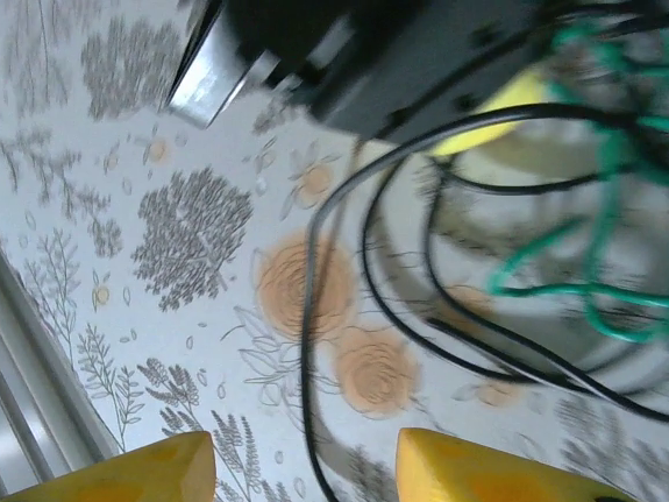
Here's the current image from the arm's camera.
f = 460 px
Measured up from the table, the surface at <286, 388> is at 0.0 centimeters.
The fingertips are 7.4 centimeters off the table.
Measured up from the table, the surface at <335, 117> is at 5.3 centimeters.
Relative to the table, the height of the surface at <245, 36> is 9.5 centimeters.
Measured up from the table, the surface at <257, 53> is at 9.1 centimeters.
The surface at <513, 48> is 5.3 centimeters above the table.
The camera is 16.4 centimeters above the table.
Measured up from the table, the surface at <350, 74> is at 6.0 centimeters.
